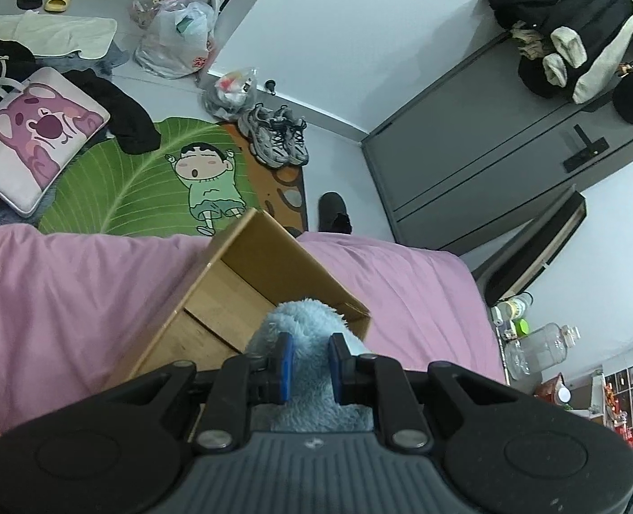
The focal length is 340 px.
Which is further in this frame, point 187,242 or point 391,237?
point 391,237

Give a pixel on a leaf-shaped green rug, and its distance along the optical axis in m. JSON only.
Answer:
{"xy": [137, 183], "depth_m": 0.759}

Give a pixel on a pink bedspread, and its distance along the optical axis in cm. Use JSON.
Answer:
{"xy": [61, 295], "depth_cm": 20.6}

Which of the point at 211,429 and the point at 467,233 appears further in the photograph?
the point at 467,233

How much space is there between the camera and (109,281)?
24.4 cm

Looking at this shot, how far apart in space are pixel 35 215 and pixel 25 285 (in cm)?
52.8

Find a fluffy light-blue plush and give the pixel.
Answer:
(306,322)

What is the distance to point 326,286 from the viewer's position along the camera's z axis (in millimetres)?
303

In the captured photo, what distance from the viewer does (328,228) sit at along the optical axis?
1132 mm

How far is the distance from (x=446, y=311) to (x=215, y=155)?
0.793 m

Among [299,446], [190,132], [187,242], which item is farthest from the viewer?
[190,132]

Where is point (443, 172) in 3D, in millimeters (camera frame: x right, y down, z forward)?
(533, -358, 1304)

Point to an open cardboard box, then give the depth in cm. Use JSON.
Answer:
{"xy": [272, 259], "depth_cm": 30.3}

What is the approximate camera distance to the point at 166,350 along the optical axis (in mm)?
258

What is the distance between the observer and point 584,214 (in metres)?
0.826

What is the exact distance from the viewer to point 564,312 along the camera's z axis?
916 millimetres

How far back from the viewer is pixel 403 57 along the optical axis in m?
1.149

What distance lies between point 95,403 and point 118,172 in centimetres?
84.5

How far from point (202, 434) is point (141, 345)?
0.540ft

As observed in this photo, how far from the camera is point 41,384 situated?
17.1 centimetres

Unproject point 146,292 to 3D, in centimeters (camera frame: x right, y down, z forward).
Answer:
(-14.7, 3.0, 26.2)
